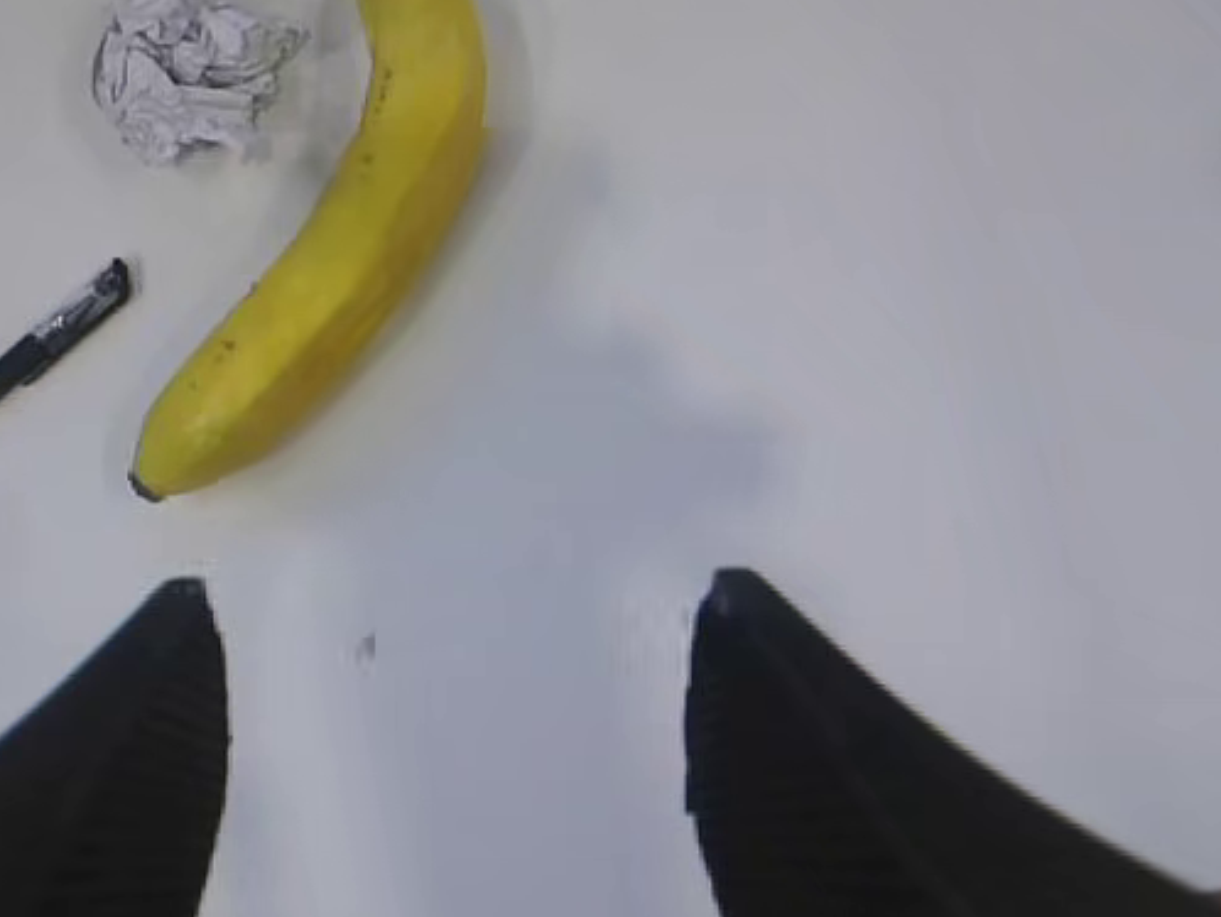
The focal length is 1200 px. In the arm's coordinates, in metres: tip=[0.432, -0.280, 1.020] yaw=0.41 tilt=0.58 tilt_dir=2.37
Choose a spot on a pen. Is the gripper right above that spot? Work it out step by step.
Pen: pixel (52, 339)
Going straight down, the gripper lands at: (628, 523)
Gap right in the image ≈ -0.187 m
Gap up in the image ≈ 0.061 m
Image right, in the arm's axes = (cos(yaw), sin(yaw)) = (cos(0.41), sin(0.41)) = (0.917, 0.399)
Image up, in the arm's axes = (-sin(yaw), cos(yaw)) = (-0.399, 0.917)
Move = gap right × image right + gap up × image up = -0.187 × (0.917, 0.399) + 0.061 × (-0.399, 0.917) = (-0.196, -0.019) m
New position = tip + move = (0.432, -0.280) + (-0.196, -0.019) = (0.236, -0.299) m
Length of the move = √((-0.196)² + (-0.019)²) = 0.197 m
Lined up (within 0.02 m)? 0.197 ≥ 0.02, so no
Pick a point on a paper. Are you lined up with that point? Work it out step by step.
Paper: pixel (190, 64)
Going straight down, the gripper lands at: (628, 523)
Gap right in the image ≈ -0.131 m
Gap up in the image ≈ 0.143 m
Image right, in the arm's axes = (cos(yaw), sin(yaw)) = (cos(0.41), sin(0.41)) = (0.917, 0.399)
Image up, in the arm's axes = (-sin(yaw), cos(yaw)) = (-0.399, 0.917)
Move = gap right × image right + gap up × image up = -0.131 × (0.917, 0.399) + 0.143 × (-0.399, 0.917) = (-0.177, 0.079) m
New position = tip + move = (0.432, -0.280) + (-0.177, 0.079) = (0.255, -0.201) m
Length of the move = √((-0.177)² + 0.079²) = 0.194 m
Lined up (within 0.02 m)? 0.194 ≥ 0.02, so no
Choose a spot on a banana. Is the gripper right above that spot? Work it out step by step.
Banana: pixel (292, 339)
Going straight down, the gripper lands at: (628, 523)
Gap right in the image ≈ -0.093 m
Gap up in the image ≈ 0.054 m
Image right, in the arm's axes = (cos(yaw), sin(yaw)) = (cos(0.41), sin(0.41)) = (0.917, 0.399)
Image up, in the arm's axes = (-sin(yaw), cos(yaw)) = (-0.399, 0.917)
Move = gap right × image right + gap up × image up = -0.093 × (0.917, 0.399) + 0.054 × (-0.399, 0.917) = (-0.107, 0.012) m
New position = tip + move = (0.432, -0.280) + (-0.107, 0.012) = (0.325, -0.268) m
Length of the move = √((-0.107)² + 0.012²) = 0.108 m
Lined up (within 0.02 m)? 0.108 ≥ 0.02, so no
